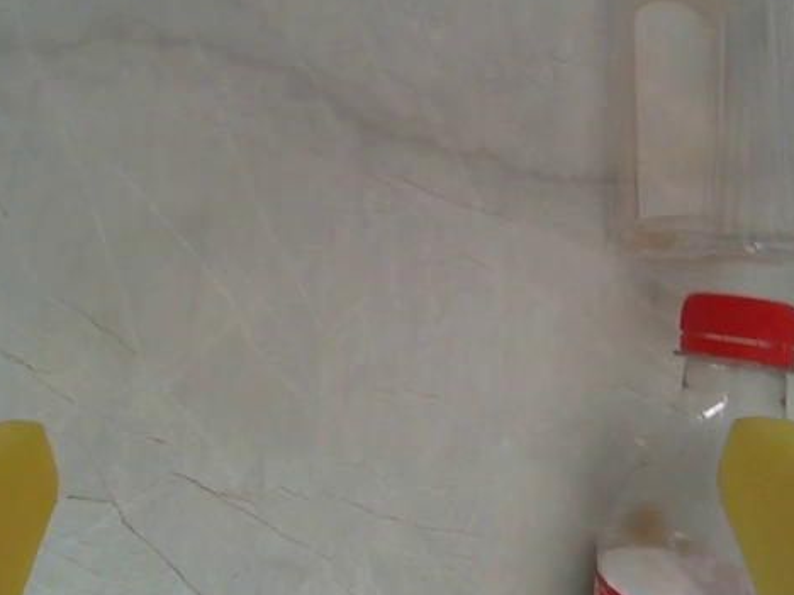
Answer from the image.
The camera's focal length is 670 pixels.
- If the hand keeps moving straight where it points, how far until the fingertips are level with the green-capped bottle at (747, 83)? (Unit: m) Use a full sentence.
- Ignoring sideways offset, the green-capped bottle at (747, 83) is ahead of the fingertips along the approach axis by 0.093 meters.
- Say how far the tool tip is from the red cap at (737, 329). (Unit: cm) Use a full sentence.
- Distance from the claw tips to the red cap at (737, 329) is estimated at 12.7 centimeters.
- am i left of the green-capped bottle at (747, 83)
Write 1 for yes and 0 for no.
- 1
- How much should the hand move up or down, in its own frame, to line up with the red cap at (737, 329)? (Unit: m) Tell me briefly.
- It's 0.036 meters down.
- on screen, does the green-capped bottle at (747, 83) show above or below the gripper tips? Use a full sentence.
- In the image, the green-capped bottle at (747, 83) is above the gripper tips.
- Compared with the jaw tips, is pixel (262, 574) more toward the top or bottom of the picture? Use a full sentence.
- Pixel (262, 574) is nearer the bottom of the picture than the jaw tips.
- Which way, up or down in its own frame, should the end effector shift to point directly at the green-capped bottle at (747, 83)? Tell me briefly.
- The gripper should go up.
